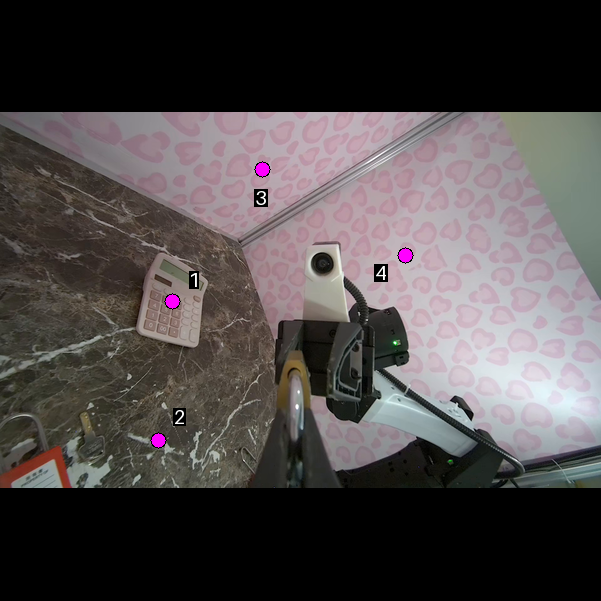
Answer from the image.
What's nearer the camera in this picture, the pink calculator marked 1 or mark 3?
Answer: pink calculator marked 1
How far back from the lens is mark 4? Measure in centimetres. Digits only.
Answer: 72.6
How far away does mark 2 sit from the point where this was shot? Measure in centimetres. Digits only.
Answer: 30.5
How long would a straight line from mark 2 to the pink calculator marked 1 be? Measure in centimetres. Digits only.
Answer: 21.0
